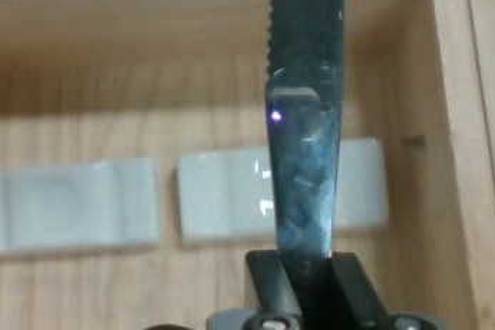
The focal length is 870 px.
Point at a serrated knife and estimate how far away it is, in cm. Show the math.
Location: (312, 46)
Endpoints: (267, 71), (343, 71)
Span in the image = 343 - 267 = 76 px
Physical span ≈ 1.6 cm
Depth = focal length × physical span / span in the image = 870 × 1.6 / 76 = 18.3 cm
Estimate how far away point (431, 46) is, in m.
0.400
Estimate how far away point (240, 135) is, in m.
0.481
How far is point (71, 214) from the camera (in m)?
0.460
